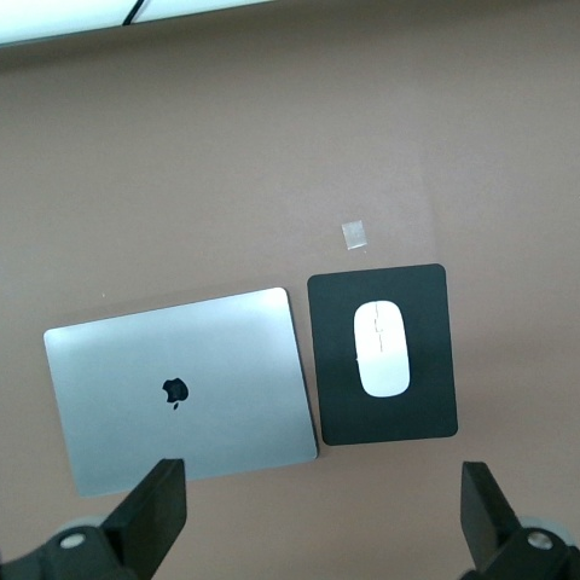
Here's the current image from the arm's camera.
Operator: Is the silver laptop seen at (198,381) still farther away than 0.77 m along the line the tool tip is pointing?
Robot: nope
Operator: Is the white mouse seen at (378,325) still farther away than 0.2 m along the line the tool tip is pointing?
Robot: yep
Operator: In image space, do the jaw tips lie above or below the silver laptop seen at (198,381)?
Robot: below
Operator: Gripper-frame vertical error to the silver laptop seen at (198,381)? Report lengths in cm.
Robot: down by 7.5 cm
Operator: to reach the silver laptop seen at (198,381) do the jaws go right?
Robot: nope
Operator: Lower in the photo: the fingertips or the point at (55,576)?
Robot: the point at (55,576)
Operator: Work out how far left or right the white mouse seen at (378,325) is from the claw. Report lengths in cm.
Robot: right by 3.8 cm
